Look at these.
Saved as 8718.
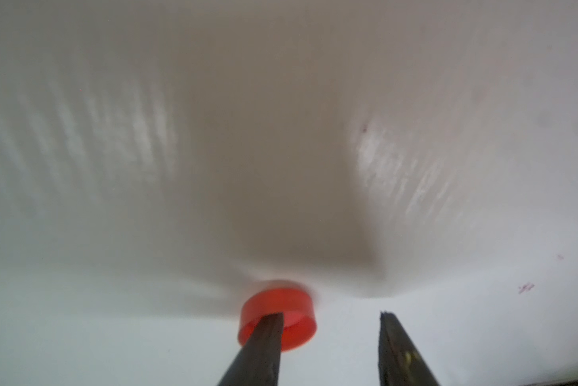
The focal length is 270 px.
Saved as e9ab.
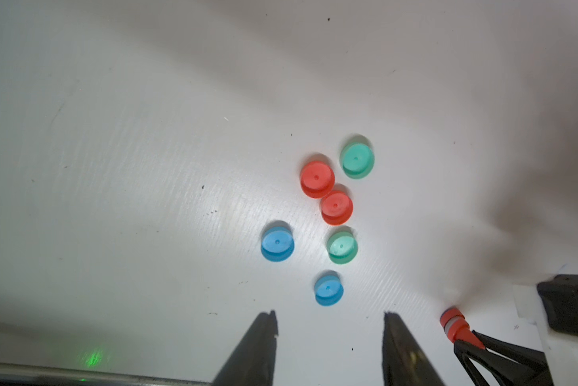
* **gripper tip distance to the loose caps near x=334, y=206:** 12 cm
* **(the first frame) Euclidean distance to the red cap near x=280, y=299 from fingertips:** 2 cm
